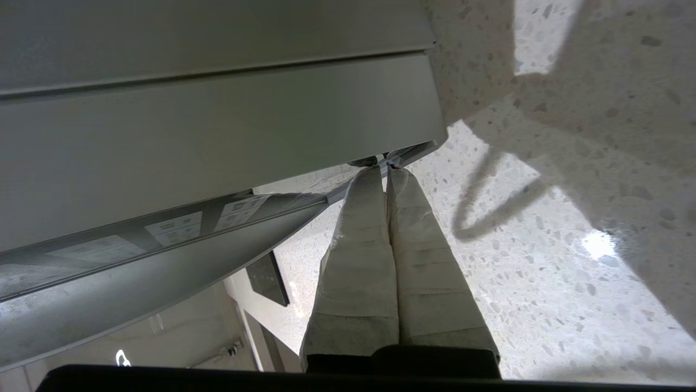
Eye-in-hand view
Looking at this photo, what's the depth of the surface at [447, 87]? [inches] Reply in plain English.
Looking through the camera, the surface at [447, 87] is about 6.6 in away.
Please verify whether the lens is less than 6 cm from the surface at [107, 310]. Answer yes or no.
No
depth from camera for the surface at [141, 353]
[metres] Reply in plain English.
Along the camera's viewing axis, the surface at [141, 353] is 1.516 m out.
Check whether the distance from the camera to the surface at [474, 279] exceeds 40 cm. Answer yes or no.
No
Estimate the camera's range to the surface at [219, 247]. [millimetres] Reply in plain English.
The surface at [219, 247] appears at a camera distance of 171 mm.
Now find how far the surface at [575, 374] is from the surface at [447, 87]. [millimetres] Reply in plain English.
The distance separating the surface at [447, 87] and the surface at [575, 374] is roughly 140 mm.
